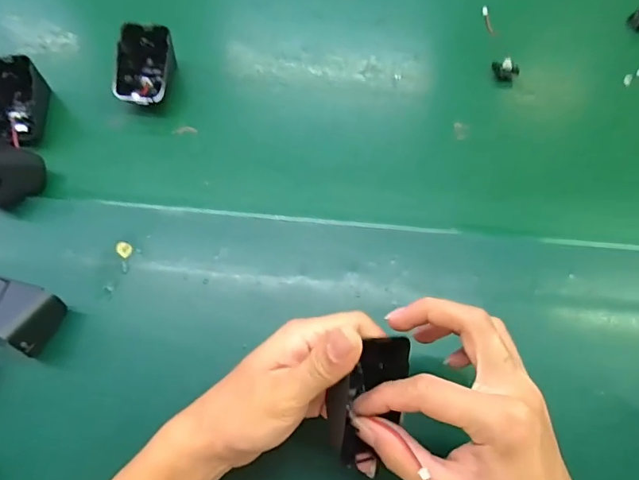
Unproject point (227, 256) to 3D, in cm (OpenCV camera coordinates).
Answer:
(-7.1, 1.3, 35.4)

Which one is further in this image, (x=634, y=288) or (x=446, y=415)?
(x=634, y=288)

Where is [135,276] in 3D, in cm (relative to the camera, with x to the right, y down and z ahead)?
(-13.9, 2.8, 35.1)

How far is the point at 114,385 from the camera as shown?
1.079 ft

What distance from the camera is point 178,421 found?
25.5 centimetres

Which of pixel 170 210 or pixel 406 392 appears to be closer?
pixel 406 392

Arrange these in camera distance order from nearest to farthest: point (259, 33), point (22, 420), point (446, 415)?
point (446, 415) → point (22, 420) → point (259, 33)

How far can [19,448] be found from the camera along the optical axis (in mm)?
317

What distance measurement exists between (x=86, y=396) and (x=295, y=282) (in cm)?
16.7

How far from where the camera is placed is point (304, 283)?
345 millimetres

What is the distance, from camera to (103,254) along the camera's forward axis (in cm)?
35.9

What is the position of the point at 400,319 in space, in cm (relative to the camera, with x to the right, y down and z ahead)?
(4.7, 4.6, 25.2)

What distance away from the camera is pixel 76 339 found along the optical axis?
339mm

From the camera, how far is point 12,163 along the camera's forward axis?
0.356m

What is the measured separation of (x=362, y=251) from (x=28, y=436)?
0.267m

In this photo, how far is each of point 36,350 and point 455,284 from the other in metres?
0.309

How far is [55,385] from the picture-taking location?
32.9 centimetres

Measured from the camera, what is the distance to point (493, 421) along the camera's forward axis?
7.91 inches

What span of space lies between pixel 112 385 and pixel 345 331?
203 mm

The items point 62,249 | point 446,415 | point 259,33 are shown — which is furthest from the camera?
point 259,33

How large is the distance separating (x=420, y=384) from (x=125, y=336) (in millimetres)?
226

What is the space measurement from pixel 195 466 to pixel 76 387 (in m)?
0.136

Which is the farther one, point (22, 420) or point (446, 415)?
point (22, 420)
